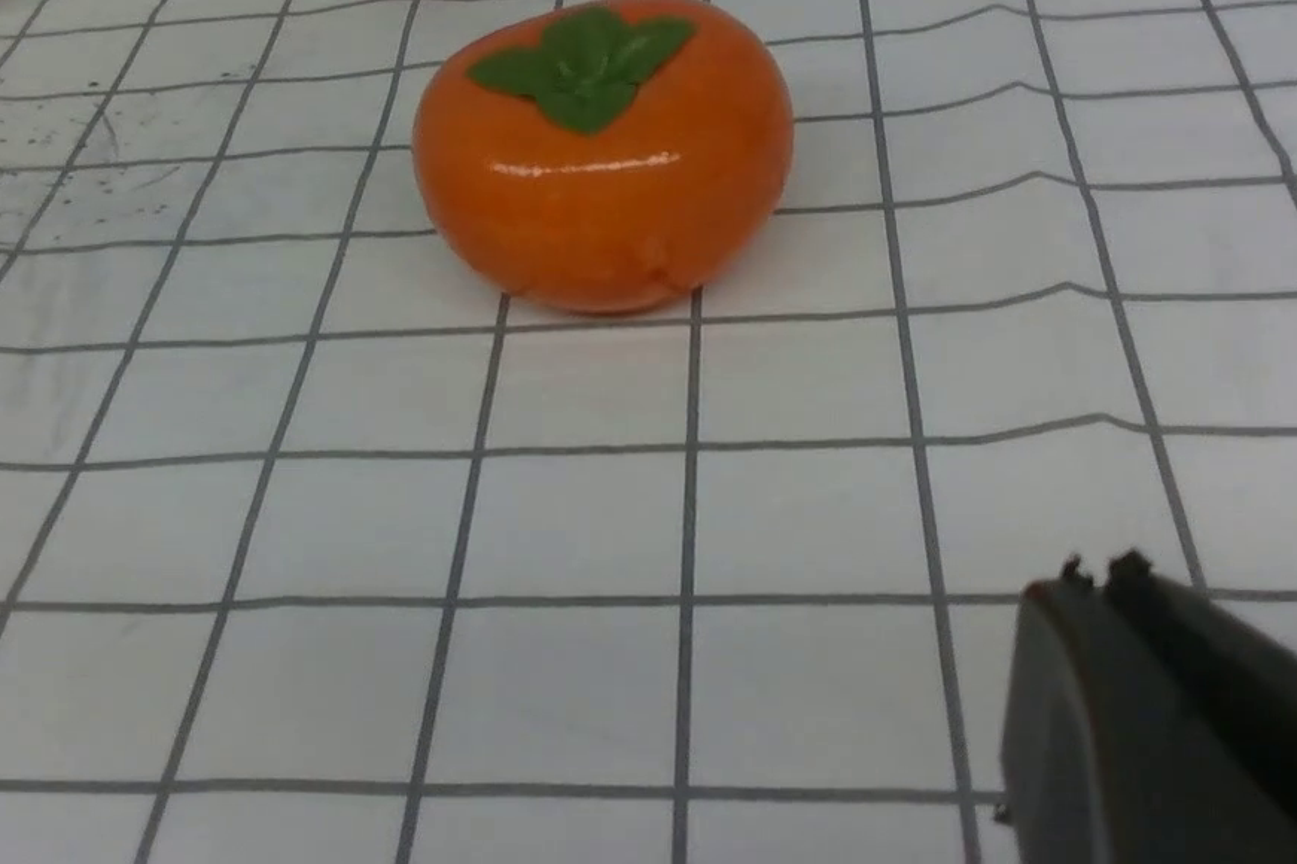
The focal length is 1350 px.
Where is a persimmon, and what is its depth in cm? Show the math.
Pixel: (605, 116)
Endpoints: (429, 213), (789, 103)
Apparent size = √((789 − 429)² + (213 − 103)²) = 376 px
True size ≈ 8.4 cm
Distance from the camera = focal length × true size ÷ apparent size = 1350 × 8.4 ÷ 376 = 30.2 cm
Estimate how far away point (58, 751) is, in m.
0.261
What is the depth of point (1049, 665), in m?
0.096
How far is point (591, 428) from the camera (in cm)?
30.0
